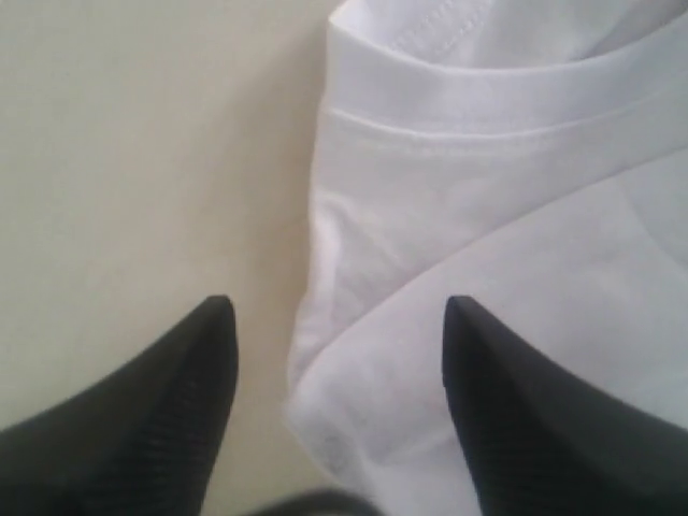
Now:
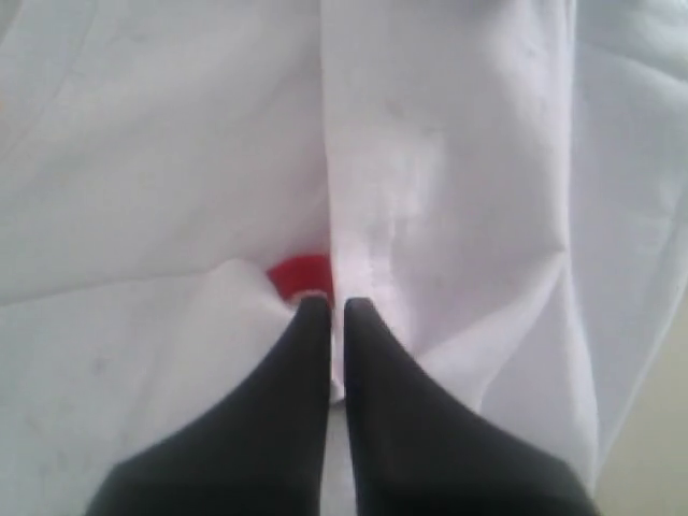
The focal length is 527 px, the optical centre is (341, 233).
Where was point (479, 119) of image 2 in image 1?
out of view
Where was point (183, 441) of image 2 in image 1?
on the gripper
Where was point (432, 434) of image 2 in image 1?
on the gripper
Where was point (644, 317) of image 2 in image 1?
out of view
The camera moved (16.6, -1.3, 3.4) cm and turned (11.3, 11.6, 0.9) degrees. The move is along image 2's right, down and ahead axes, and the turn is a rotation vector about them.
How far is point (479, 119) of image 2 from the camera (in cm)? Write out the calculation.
Same point in image 1: out of view, so can't triangulate
Depth by eye ≈ 18.6 cm
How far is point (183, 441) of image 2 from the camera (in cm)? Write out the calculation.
Same point in image 1: it moves with the camera, so can't triangulate
Depth by eye ≈ 6.9 cm
